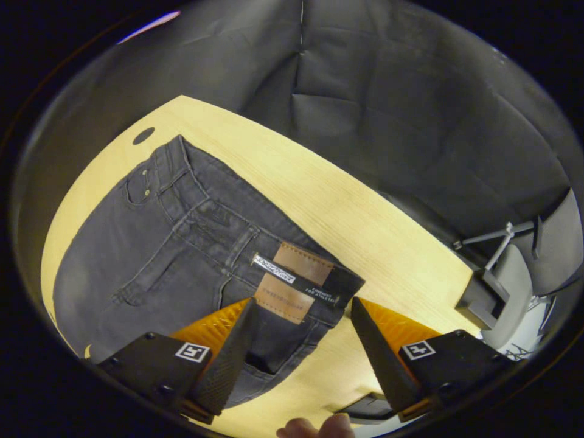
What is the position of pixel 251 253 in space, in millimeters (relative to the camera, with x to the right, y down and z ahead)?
(-33, 32, 157)

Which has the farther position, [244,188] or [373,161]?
[373,161]

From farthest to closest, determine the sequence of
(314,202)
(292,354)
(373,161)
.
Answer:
(373,161)
(314,202)
(292,354)

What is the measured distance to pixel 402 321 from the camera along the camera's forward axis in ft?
0.295

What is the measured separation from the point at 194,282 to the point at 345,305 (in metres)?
0.126

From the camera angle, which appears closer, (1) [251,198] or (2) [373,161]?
(1) [251,198]

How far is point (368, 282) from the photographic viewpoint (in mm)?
144

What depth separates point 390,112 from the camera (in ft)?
1.686

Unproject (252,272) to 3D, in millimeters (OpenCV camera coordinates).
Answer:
(-32, 48, 150)

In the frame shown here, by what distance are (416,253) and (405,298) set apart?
4.8 cm

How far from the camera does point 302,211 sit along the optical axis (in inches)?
6.96

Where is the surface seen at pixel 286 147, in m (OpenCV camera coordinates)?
(-0.007, -0.095, 0.217)

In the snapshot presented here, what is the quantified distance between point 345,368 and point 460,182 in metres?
0.894

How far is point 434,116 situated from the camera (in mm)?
433

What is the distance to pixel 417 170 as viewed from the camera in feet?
2.273

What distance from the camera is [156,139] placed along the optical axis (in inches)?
10.19

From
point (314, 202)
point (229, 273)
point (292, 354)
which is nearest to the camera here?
point (292, 354)

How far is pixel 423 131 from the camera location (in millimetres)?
517

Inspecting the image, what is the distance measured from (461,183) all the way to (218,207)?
3.003 feet

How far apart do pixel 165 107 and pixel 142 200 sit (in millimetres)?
329

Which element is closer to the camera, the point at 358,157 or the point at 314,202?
the point at 314,202

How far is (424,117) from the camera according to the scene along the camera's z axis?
460 millimetres

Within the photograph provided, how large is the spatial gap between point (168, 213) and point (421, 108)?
72.4 centimetres
